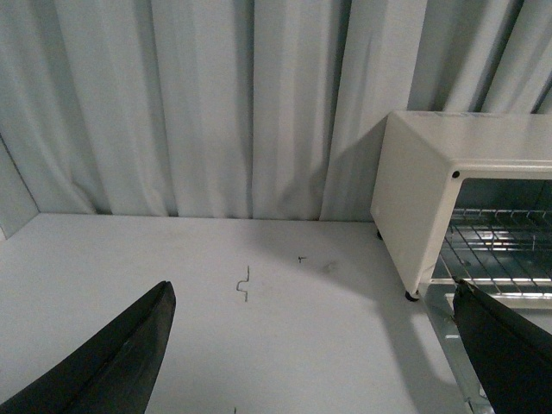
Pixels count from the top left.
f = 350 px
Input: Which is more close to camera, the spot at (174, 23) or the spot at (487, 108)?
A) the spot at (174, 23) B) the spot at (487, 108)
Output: A
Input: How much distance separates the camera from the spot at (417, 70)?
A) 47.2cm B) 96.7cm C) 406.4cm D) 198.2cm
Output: A
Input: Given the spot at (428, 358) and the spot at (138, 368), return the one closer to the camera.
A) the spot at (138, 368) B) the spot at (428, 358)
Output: A
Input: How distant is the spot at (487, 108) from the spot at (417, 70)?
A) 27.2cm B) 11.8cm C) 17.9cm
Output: B
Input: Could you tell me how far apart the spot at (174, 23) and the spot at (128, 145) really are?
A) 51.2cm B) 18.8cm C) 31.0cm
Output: B
